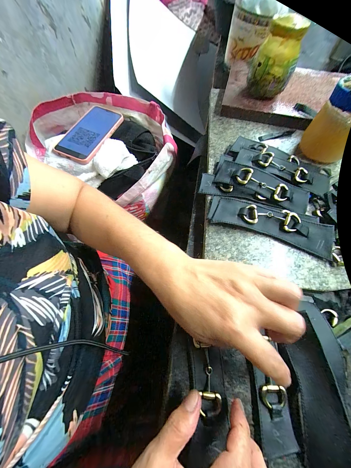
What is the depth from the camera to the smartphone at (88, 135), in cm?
38.6
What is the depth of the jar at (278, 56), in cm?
29.7
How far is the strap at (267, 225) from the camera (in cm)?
23.4
